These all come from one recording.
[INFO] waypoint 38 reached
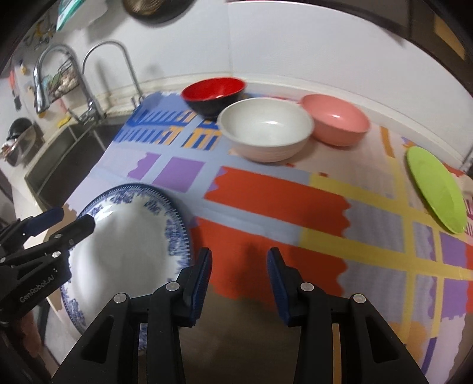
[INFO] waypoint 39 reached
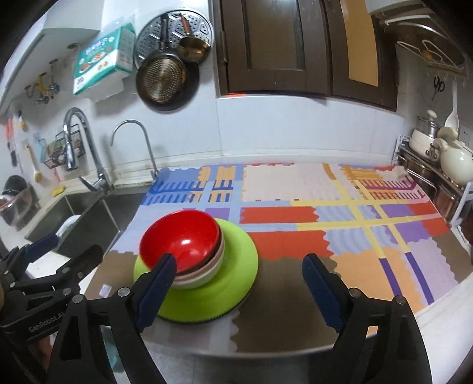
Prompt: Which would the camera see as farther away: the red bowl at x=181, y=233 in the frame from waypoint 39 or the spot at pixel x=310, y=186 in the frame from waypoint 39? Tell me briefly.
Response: The spot at pixel x=310, y=186 in the frame from waypoint 39 sits farther back.

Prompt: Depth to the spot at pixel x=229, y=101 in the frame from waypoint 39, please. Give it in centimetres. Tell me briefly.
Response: 49.5 cm or so.

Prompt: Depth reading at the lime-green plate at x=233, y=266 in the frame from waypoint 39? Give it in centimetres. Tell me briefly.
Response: Approximately 27.1 cm.

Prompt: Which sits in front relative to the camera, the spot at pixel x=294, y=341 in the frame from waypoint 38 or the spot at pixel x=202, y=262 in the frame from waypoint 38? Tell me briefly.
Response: The spot at pixel x=202, y=262 in the frame from waypoint 38.

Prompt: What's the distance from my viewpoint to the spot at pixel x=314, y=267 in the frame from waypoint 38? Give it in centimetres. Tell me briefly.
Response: Looks like 16.1 cm.

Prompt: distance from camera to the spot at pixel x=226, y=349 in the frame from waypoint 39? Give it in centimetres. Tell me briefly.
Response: It's roughly 17.8 cm from the lens.

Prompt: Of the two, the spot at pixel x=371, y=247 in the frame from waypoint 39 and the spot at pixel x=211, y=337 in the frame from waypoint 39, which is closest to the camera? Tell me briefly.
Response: Closer: the spot at pixel x=211, y=337 in the frame from waypoint 39

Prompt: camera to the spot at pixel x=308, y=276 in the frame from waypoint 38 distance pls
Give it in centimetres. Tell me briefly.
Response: Somewhere near 15.7 cm.

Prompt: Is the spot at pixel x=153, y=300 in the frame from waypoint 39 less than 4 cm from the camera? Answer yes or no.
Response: No.

